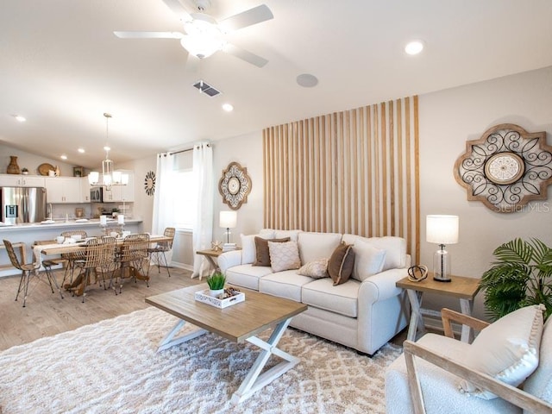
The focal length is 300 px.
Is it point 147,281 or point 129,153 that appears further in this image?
point 129,153

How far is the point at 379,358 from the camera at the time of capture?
257 cm

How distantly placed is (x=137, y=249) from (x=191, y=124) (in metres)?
2.28

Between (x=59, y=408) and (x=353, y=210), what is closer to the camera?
(x=59, y=408)

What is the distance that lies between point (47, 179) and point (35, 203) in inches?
31.6

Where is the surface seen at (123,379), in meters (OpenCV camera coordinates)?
(-1.18, 1.33, 2.29)

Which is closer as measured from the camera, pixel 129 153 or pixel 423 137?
pixel 423 137

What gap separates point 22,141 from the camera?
6.91 metres

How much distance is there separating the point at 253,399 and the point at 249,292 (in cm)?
99

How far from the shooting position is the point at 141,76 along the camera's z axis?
3.58m

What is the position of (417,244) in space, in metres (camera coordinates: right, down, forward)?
(1.57, 0.42, 3.29)

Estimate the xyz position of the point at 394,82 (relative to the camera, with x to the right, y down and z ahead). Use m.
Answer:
(1.24, -1.30, 3.09)

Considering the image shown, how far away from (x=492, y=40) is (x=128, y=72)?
3.67 m

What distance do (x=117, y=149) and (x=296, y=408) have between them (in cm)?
670

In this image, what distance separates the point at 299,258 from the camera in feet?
12.5

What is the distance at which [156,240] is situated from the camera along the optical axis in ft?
17.5

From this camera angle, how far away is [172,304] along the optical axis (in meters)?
2.57

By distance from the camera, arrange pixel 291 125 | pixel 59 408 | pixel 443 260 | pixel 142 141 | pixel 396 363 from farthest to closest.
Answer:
pixel 142 141 → pixel 291 125 → pixel 443 260 → pixel 59 408 → pixel 396 363

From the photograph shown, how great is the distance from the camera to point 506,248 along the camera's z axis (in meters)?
2.53

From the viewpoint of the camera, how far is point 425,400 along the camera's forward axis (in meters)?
1.40

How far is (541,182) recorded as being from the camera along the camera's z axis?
103 inches

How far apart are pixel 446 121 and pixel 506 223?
1175 millimetres

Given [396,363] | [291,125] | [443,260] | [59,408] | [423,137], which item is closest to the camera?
[396,363]
